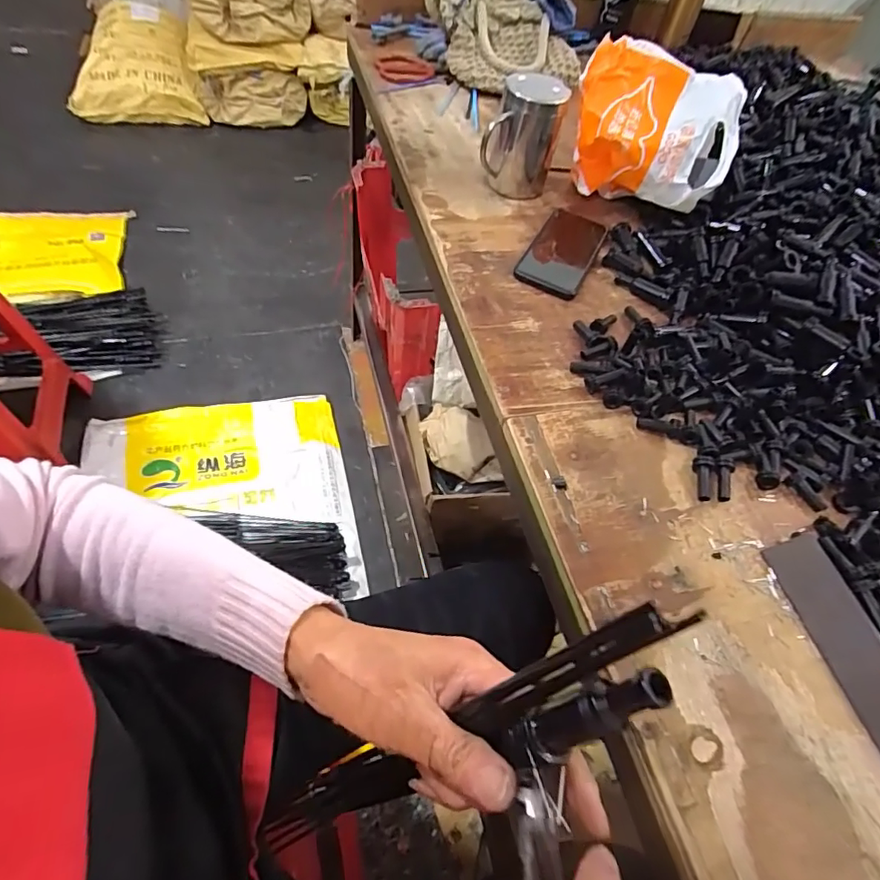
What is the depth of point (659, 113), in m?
0.588
